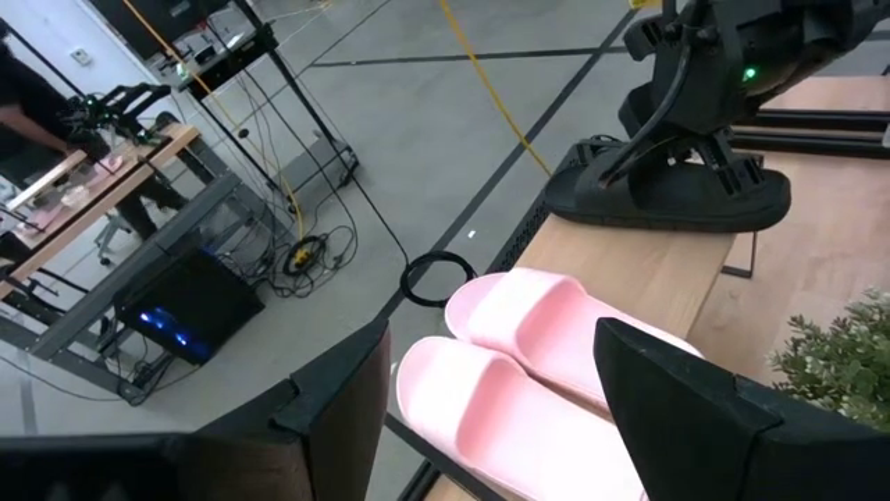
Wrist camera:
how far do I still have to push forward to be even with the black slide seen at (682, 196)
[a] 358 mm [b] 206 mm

a

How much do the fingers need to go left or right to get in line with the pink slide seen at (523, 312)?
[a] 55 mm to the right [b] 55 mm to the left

a

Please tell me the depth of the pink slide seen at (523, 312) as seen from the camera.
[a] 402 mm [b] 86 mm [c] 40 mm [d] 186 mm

a

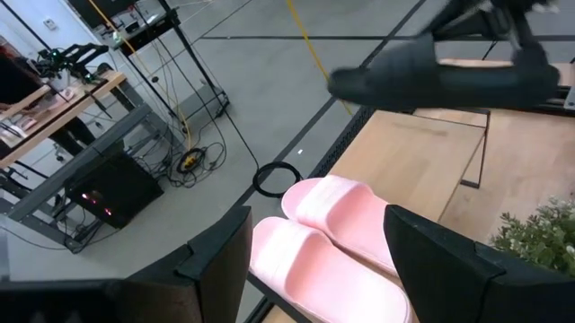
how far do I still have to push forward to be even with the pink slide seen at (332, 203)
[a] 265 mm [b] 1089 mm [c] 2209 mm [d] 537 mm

a

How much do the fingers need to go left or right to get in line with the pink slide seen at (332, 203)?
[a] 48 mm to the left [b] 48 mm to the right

b

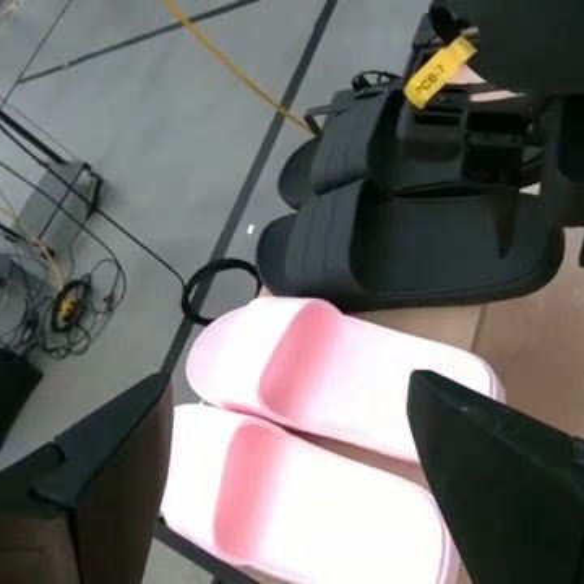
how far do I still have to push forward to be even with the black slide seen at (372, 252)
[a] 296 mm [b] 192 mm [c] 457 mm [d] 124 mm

a

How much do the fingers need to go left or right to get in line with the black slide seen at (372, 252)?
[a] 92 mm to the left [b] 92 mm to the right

b

